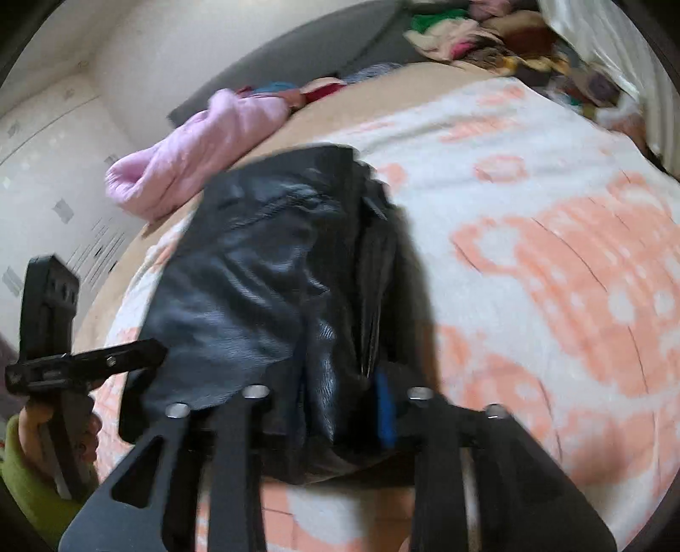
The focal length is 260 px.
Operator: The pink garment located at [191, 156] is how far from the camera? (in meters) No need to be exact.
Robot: That's 0.83 meters.
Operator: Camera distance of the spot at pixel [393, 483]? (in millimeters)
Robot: Maybe 104 millimeters.
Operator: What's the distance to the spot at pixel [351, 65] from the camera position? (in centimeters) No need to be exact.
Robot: Close to 135 centimeters.
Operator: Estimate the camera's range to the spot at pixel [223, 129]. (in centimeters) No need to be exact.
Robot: Somewhere near 85 centimeters.
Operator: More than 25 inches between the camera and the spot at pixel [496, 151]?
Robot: no
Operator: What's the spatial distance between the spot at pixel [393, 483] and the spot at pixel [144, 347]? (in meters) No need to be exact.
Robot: Close to 0.18 meters.
